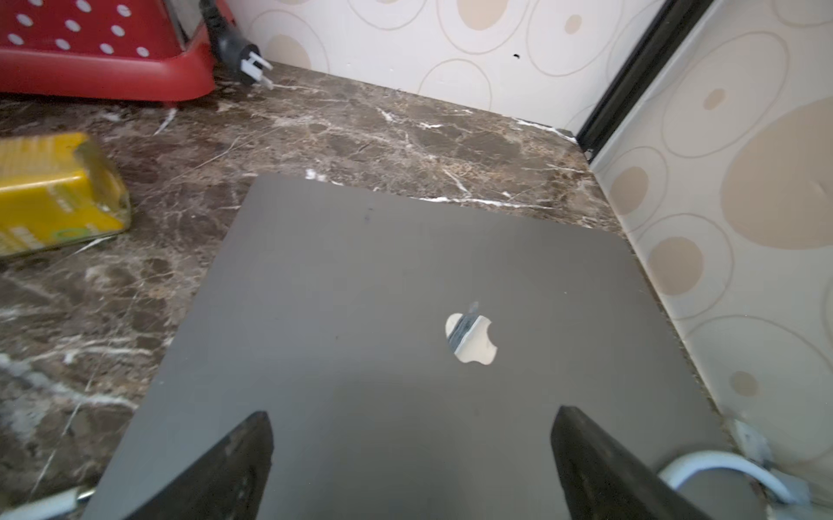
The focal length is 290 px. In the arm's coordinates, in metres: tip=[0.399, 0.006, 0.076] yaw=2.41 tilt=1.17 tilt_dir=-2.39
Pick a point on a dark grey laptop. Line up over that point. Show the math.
Dark grey laptop: at (412, 434)
Spot straight below the gripper: (392, 451)
Error right in the image ≈ 0.008 m
Error up in the image ≈ 0.007 m
Image right, in the arm's axes = (cos(yaw), sin(yaw)) = (cos(2.41), sin(2.41)) = (-0.744, 0.668)
Image up, in the arm's axes = (-sin(yaw), cos(yaw)) = (-0.668, -0.744)
Move = error right × image right + error up × image up = 0.008 × (-0.744, 0.668) + 0.007 × (-0.668, -0.744) = (-0.011, 0.000) m
Target = tip + move = (0.399, 0.006) + (-0.011, 0.000) = (0.388, 0.006) m
Distance to move = √((-0.011)² + 0.000²) = 0.011 m
Lined up already (within 0.02 m)? 0.011 < 0.02, so yes
